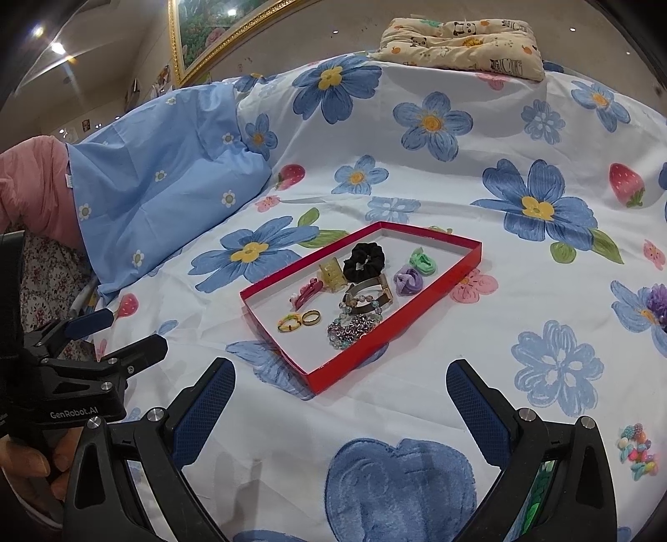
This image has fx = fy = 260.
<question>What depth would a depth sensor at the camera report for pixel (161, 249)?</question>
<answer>22.2 inches.</answer>
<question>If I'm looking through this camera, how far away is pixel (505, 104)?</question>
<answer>14.7 inches.</answer>
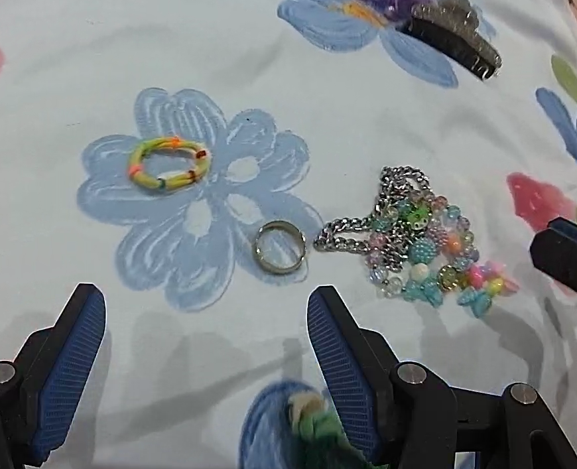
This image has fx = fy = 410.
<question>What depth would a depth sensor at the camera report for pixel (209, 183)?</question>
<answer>7.1 inches.</answer>
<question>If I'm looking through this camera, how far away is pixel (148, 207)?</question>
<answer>6.5 inches.</answer>
